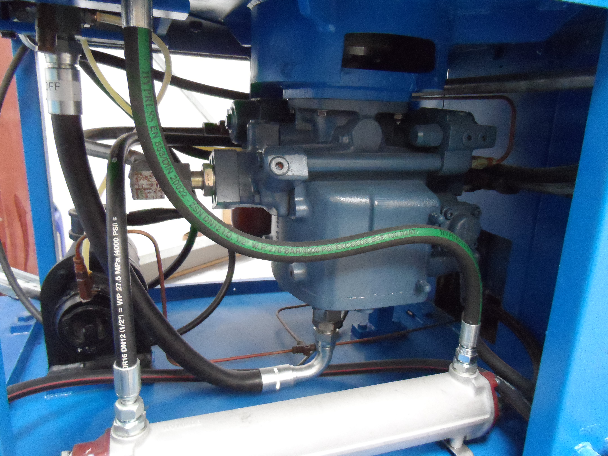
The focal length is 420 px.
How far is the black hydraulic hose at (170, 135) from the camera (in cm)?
70.0
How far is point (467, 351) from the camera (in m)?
0.555
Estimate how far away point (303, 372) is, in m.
0.641
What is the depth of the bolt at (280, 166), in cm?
61.5
